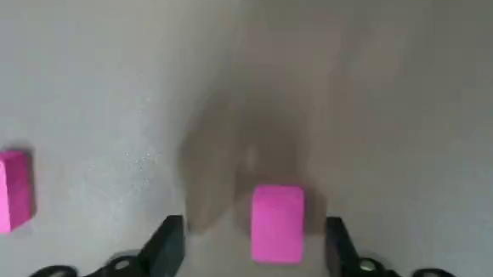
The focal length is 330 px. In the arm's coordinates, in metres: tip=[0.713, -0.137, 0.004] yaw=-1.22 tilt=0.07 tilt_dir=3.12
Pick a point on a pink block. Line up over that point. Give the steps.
Pink block: pixel (278, 205)
Where the gripper would land: (256, 228)
Error right in the image ≈ 0.011 m
Error up in the image ≈ 0.016 m
Image right, in the arm's axes = (cos(yaw), sin(yaw)) = (cos(-1.22), sin(-1.22)) = (0.344, -0.939)
Image up, in the arm's axes = (-sin(yaw), cos(yaw)) = (0.939, 0.344)
Move = error right × image right + error up × image up = 0.011 × (0.344, -0.939) + 0.016 × (0.939, 0.344) = (0.019, -0.005) m
Target = tip + move = (0.713, -0.137) + (0.019, -0.005) = (0.732, -0.142) m
Distance to move = √(0.019² + (-0.005)²) = 0.01965 m
Already lined up (within 0.02 m)? 0.01965 < 0.02, so yes
